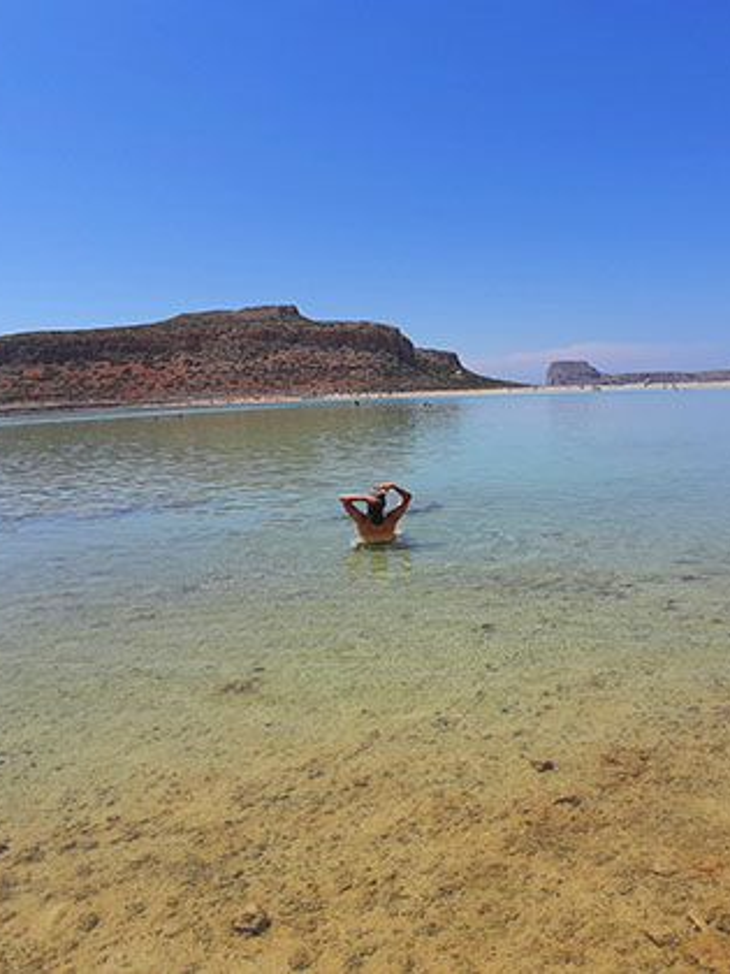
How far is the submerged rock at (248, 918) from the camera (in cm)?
352.3
